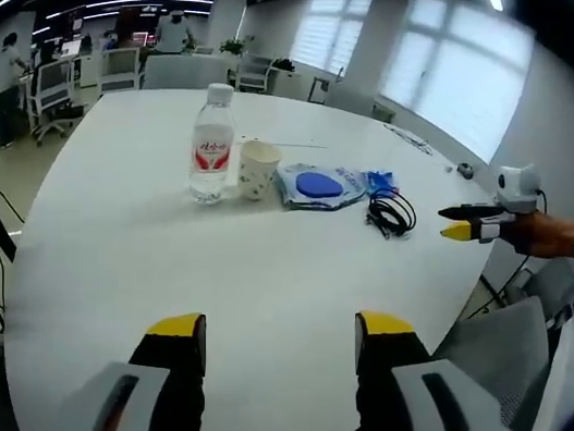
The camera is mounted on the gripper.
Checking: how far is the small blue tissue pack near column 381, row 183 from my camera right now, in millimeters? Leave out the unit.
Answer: 560
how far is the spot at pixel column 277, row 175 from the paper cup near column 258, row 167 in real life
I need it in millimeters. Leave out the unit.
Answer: 106
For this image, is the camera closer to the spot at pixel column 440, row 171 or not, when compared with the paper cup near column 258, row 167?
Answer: no
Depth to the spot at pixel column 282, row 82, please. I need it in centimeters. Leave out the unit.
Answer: 304.3
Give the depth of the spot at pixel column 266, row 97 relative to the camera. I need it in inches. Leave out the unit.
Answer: 40.4
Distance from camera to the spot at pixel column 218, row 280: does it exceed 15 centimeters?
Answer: yes
